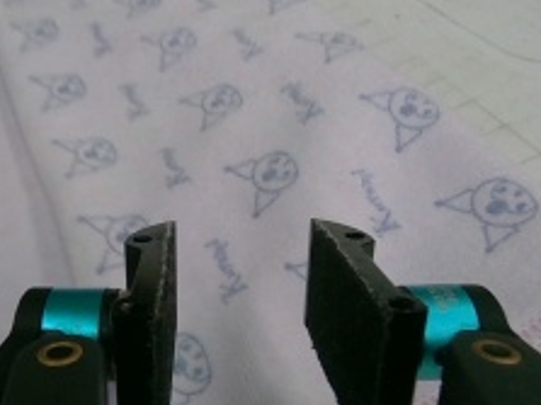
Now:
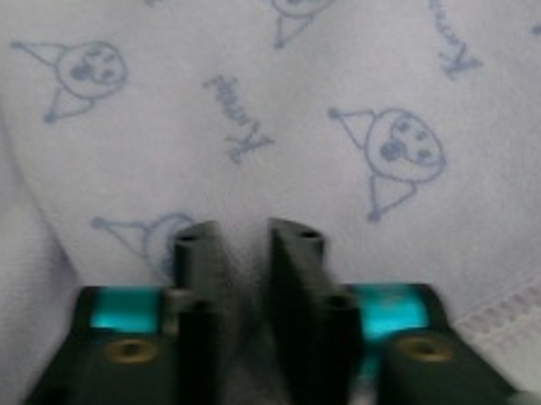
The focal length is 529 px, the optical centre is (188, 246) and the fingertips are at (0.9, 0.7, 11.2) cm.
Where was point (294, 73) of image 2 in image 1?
[265, 237]
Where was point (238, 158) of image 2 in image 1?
[226, 300]
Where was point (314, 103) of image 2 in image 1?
[276, 260]
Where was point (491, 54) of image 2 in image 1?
[407, 219]
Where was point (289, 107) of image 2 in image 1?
[260, 264]
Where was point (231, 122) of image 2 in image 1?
[223, 274]
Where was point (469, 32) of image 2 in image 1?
[392, 202]
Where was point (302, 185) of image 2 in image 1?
[266, 319]
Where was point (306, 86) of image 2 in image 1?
[272, 247]
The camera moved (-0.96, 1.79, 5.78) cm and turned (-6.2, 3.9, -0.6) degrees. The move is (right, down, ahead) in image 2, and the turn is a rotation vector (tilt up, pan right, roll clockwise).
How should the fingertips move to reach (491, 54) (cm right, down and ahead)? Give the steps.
Match in image 1: (407, 219)
Lens distortion: small
With the camera's turn undone = (407, 219) rotated by (6.2, -3.9, 0.6) degrees = (369, 165)
Parallax in x = 369 − 491 = -122 px
Pixels from centre = 369 − 188 = 181 px
Depth = (focal length × move right − pixels from centre × move ahead) ÷ parallax = (529 × (-0.96) − 181 × 5.78) ÷ (-122) = (-507.84 − 1046.18) ÷ (-122) = -1554.02 ÷ (-122) = 12.7 cm
Right of the camera = (x − centre x) × depth ÷ focal length = (491 − 188) × 12.7 ÷ 529 = 7.3 cm
Down from the camera = (y − centre y) × depth ÷ focal length = (54 − 246) × 12.7 ÷ 529 = -4.6 cm
From the fingertips = (right, down, depth) − fingertips = (7.3, -4.6, 12.7) − (0.9, 0.7, 11.2) = (6.4, -5.3, 1.5) cm
Is that point where the fingertips would close? no
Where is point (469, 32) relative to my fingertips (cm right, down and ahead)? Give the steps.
Match in image 1: (392, 202)
Lens distortion: small
With the camera's turn undone = (392, 202) rotated by (6.2, -3.9, 0.6) degrees = (355, 147)
Parallax in y = 147 − 32 = 115 px
Pixels from centre = 147 − 246 = -99 px
Depth = (focal length × move down − pixels from centre × move ahead) ÷ parallax = (529 × 1.79 − (-99) × 5.78) ÷ 115 = (946.91 − (-572.22)) ÷ 115 = 1519.13 ÷ 115 = 13.2 cm
Right of the camera = (x − centre x) × depth ÷ focal length = (469 − 188) × 13.2 ÷ 529 = 7.0 cm
Down from the camera = (y − centre y) × depth ÷ focal length = (32 − 246) × 13.2 ÷ 529 = -5.3 cm
From the fingertips = (right, down, depth) − fingertips = (7.0, -5.3, 13.2) − (0.9, 0.7, 11.2) = (6.1, -6.0, 2.0) cm
Is that point where the fingertips would close? no
